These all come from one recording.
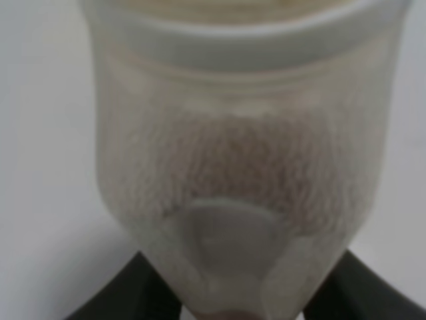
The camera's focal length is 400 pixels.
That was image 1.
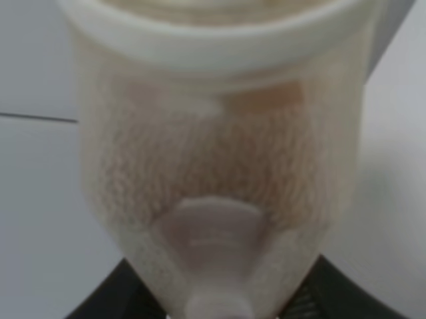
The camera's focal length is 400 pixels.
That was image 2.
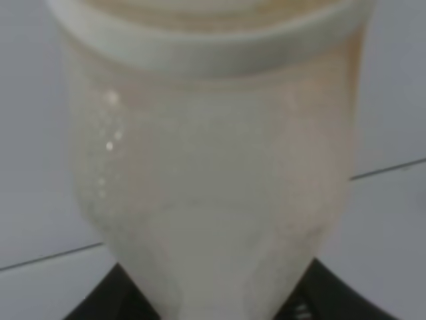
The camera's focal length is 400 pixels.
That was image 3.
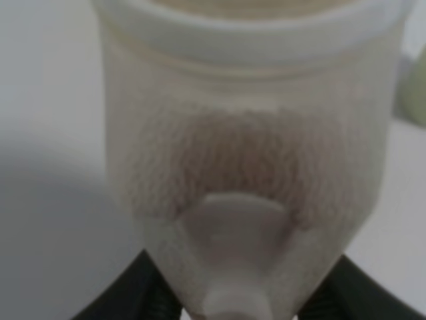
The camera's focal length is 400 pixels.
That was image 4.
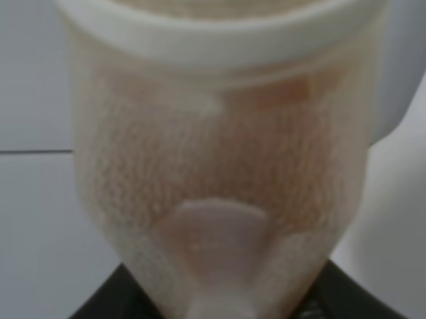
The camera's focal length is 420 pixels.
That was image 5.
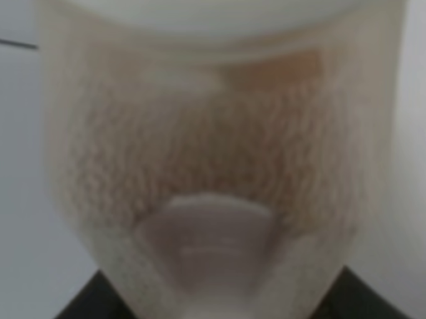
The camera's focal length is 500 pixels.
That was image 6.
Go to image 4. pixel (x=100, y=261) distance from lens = 205 mm.
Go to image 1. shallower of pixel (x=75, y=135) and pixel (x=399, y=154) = Pixel (x=399, y=154).
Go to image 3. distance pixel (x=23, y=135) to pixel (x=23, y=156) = 14 mm.
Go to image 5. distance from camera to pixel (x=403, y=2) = 229 mm.
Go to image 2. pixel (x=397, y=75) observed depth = 216 mm.
